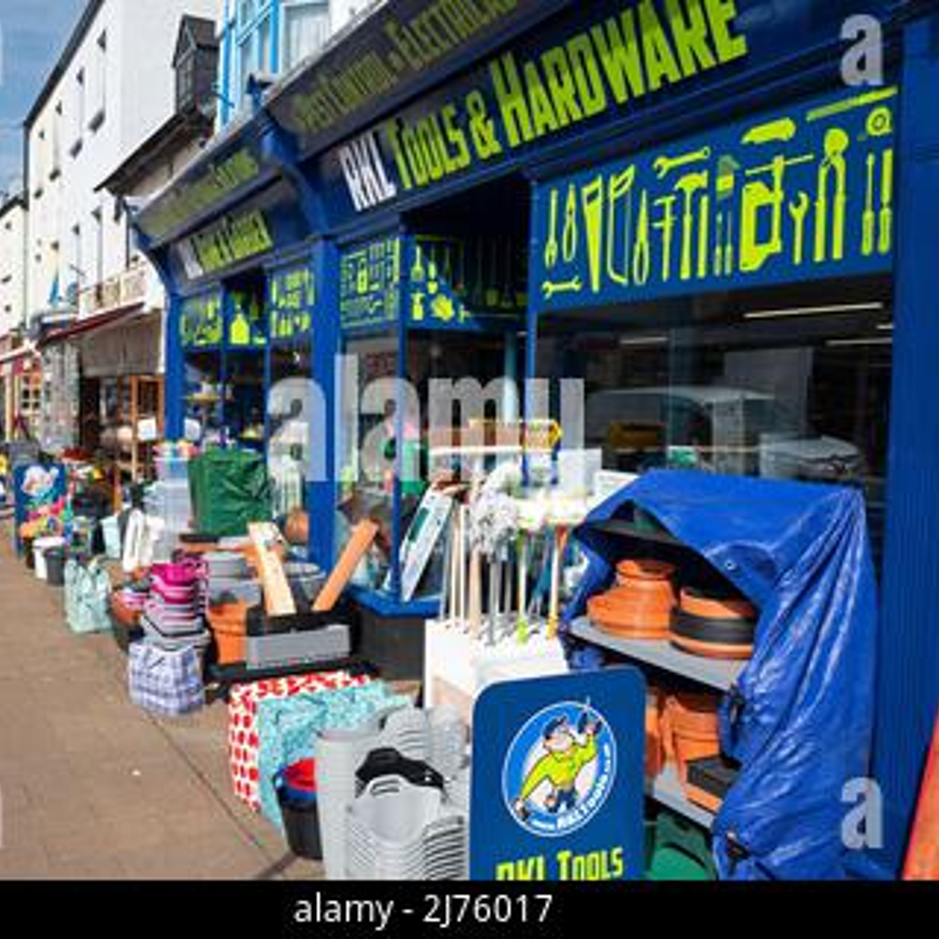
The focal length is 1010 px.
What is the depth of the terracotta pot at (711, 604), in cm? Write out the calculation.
Edge pixels: (677, 598), (756, 613)
Real size ≈ 29.5 cm
Apparent size = √((756 − 677)² + (613 − 598)²) = 80 px
Distance = focal length × real size ÷ apparent size = 1010 × 29.5 ÷ 80 = 372.4 cm
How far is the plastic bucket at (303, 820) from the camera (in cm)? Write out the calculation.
Edge pixels: (296, 793), (305, 859)
Real size ≈ 27.8 cm
Apparent size = √((305 − 296)² + (859 − 793)²) = 67 px
Distance = focal length × real size ÷ apparent size = 1010 × 27.8 ÷ 67 = 419.1 cm
